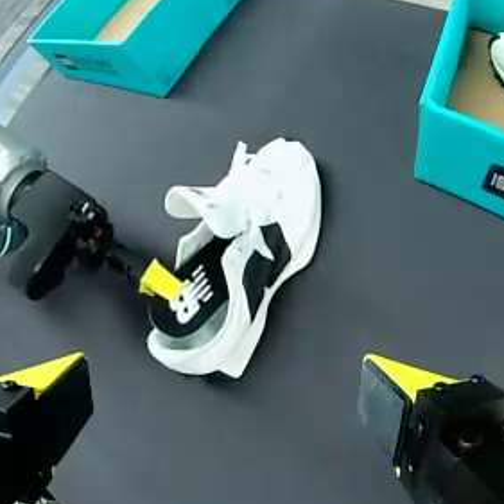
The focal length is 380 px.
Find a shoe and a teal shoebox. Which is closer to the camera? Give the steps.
Shoe: at (253, 239), depth ≈ 36.6 cm
Teal shoebox: at (113, 20), depth ≈ 81.2 cm
Depths: 36.6 < 81.2
Answer: shoe
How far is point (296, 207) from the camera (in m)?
0.408
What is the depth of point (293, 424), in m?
0.366
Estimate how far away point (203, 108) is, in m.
0.577
